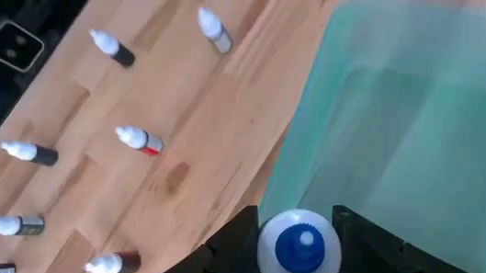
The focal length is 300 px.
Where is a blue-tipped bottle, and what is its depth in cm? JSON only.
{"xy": [298, 247], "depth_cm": 8.5}
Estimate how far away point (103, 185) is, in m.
0.29
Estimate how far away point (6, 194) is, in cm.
32.7
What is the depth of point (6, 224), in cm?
27.2
